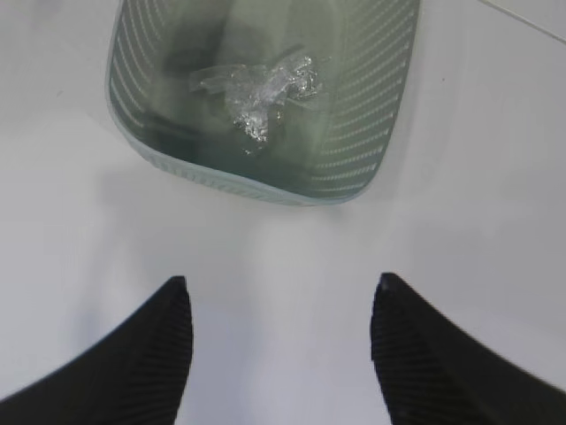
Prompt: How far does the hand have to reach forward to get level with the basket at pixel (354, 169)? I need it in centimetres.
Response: ~14.7 cm.

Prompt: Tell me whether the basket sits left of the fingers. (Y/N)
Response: N.

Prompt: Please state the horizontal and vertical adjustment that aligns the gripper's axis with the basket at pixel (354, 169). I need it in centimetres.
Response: 4.8 cm to the right, then 2.2 cm down.

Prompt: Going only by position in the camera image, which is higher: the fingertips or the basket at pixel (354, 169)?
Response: The basket at pixel (354, 169).

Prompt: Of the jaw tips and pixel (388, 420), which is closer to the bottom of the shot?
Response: Pixel (388, 420).

